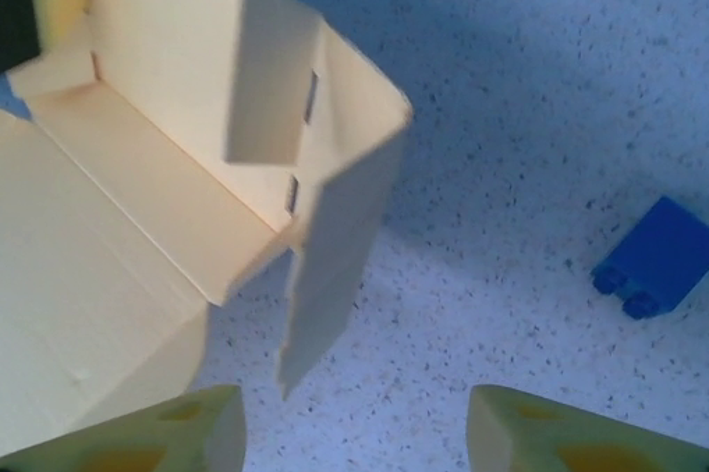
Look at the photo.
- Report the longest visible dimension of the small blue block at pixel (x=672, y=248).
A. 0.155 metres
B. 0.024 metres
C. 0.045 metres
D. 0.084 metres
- C. 0.045 metres
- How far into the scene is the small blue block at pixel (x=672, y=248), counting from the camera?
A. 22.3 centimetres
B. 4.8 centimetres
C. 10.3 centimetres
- A. 22.3 centimetres
